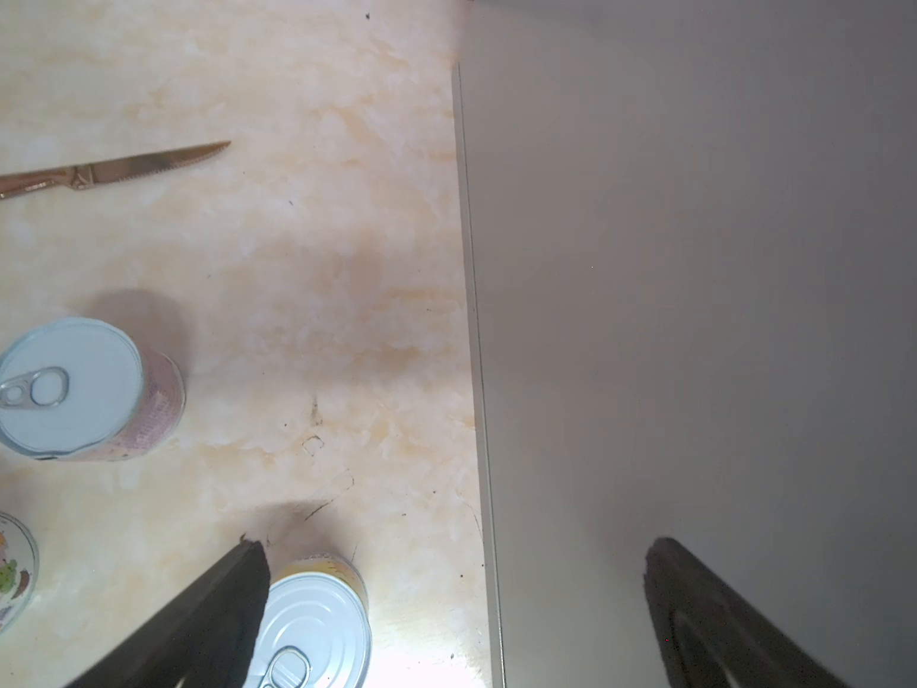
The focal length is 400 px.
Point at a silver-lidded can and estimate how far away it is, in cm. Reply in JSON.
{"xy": [84, 396], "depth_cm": 22.3}
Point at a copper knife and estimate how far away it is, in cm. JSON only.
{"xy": [80, 176], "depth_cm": 31.1}
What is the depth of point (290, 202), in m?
0.35
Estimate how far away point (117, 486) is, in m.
0.26
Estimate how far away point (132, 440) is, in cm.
24.4
